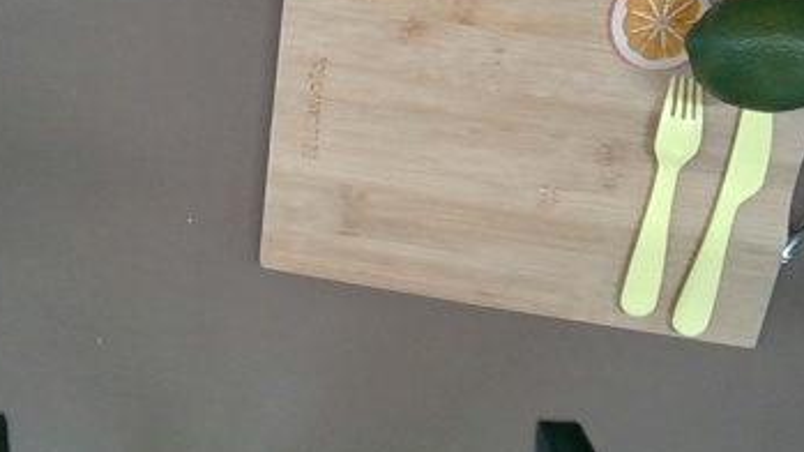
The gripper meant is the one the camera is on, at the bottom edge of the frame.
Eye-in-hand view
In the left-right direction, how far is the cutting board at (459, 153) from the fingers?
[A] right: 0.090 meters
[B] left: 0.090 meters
[A] right: 0.090 meters
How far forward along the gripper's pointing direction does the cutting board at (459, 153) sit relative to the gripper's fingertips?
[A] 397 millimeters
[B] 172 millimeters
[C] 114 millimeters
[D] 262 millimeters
[A] 397 millimeters
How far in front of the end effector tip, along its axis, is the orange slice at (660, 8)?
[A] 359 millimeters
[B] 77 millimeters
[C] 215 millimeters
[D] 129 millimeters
[A] 359 millimeters
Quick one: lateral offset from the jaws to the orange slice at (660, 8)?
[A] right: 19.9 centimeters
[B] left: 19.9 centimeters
[A] right: 19.9 centimeters
